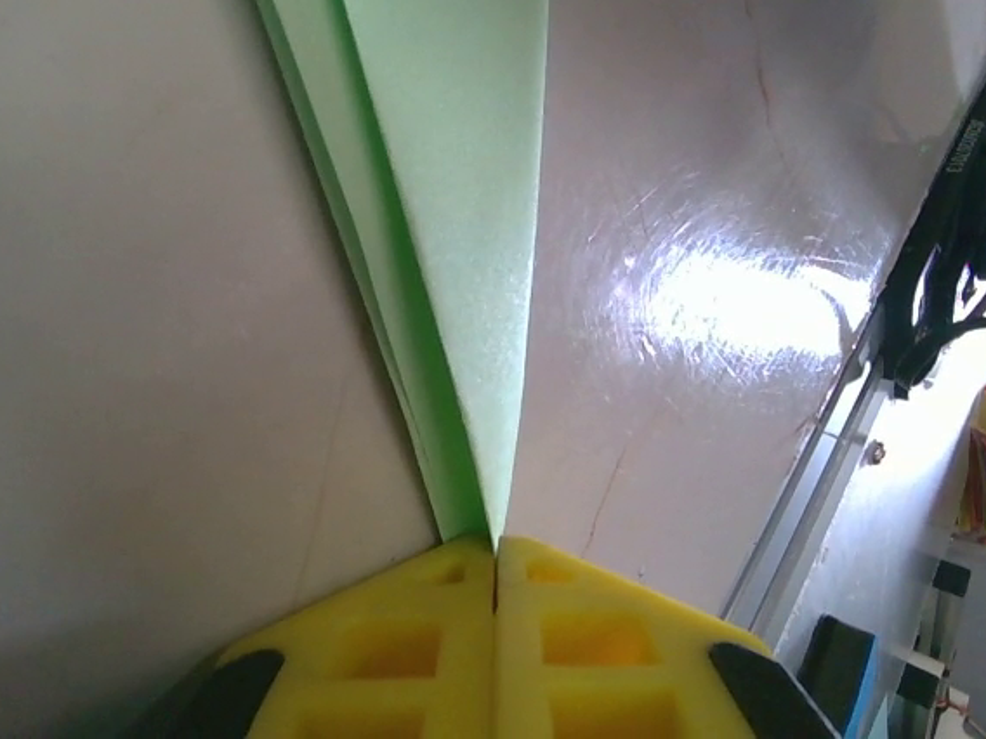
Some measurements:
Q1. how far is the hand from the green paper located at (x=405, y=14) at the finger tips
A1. Something like 71 millimetres.

